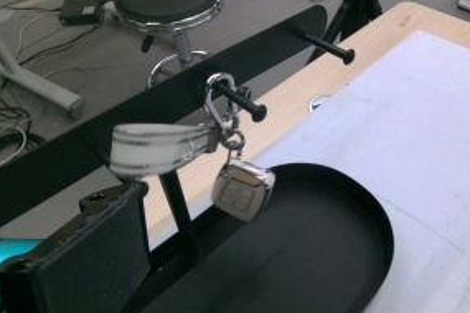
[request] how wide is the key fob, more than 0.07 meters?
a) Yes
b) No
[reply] b
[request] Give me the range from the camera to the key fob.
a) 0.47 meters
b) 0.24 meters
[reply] b
